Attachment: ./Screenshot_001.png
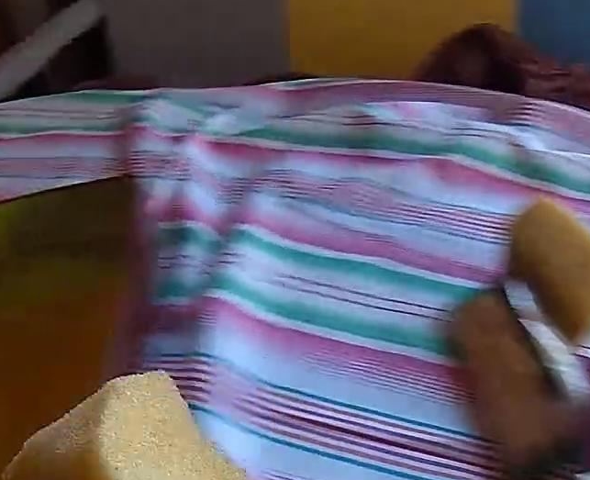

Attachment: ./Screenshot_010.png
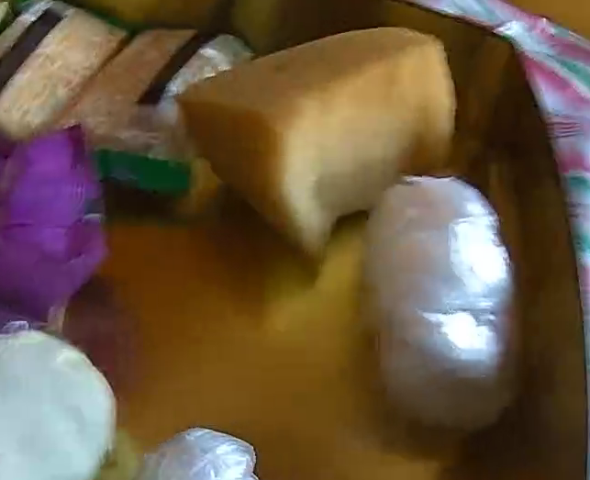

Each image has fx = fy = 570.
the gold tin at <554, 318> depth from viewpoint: 5.4 inches.
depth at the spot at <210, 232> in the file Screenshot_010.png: 7.7 inches.
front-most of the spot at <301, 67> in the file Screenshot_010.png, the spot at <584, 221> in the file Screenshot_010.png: The spot at <301, 67> in the file Screenshot_010.png.
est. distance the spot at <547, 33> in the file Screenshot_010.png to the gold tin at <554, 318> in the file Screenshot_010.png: 15.0 inches.
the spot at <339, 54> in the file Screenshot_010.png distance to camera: 6.6 inches.
